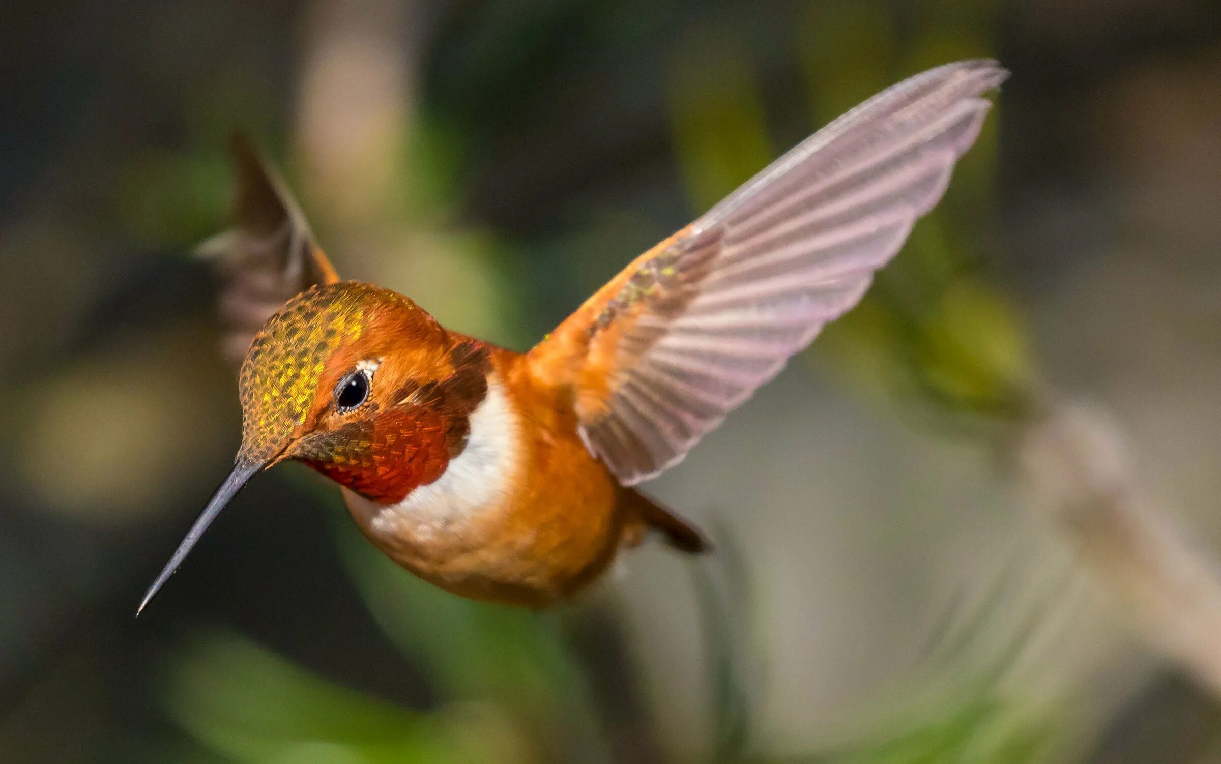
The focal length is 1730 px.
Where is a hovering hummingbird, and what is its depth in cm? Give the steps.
Location: (580, 390)
Endpoints: (141, 604), (1001, 80)
Apparent size = sqrt((1001 - 141)**2 + (604 - 80)**2) = 1007 px
Physical size ~ 7.3 cm
Depth = focal length * physical size / apparent size = 1730 * 7.3 / 1007 = 12.5 cm
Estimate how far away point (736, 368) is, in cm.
12.9
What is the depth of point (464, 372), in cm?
12.1
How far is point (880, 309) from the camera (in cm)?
18.7
